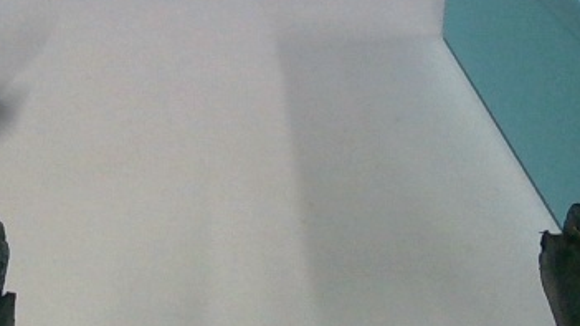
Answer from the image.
[INFO] sideways move to the blue box at pixel x=542, y=57: right: 13.2 cm
[INFO] forward gap from the jaw tips along the tool axis to the blue box at pixel x=542, y=57: 18.2 cm
